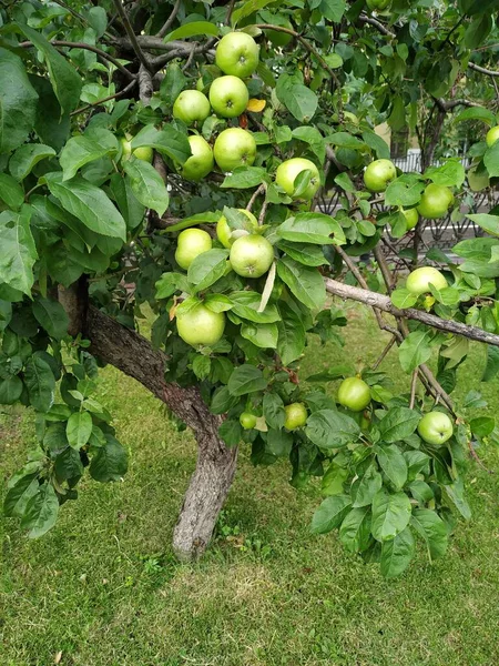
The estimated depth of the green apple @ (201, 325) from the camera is 44.9in.
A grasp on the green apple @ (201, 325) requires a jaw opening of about 2.5in.
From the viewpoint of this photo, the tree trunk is 92.9in away.
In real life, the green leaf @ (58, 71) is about 4.6in long.
